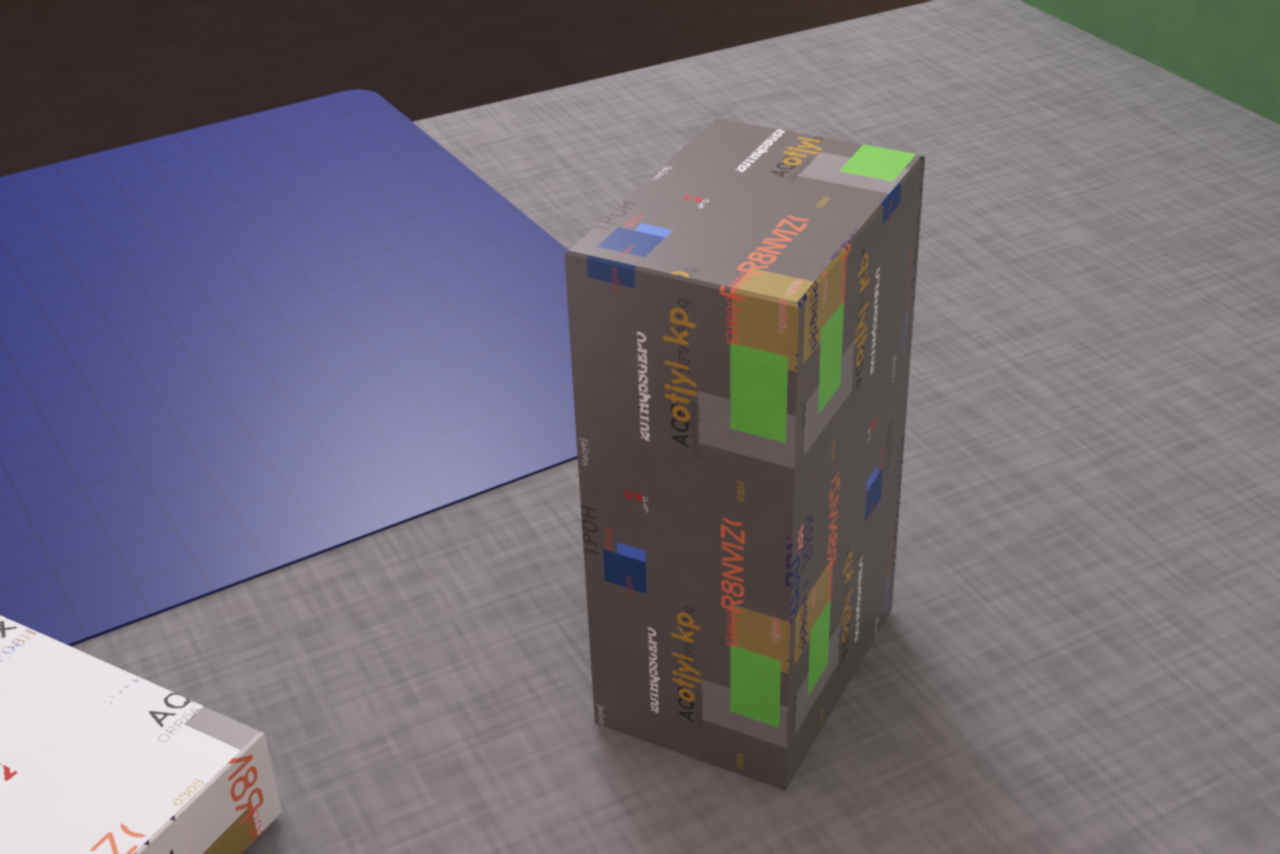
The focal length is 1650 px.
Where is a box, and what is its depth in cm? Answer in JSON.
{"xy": [743, 436], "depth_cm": 41.0}
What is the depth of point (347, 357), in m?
0.67
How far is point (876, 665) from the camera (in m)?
0.52
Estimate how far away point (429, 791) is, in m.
0.48
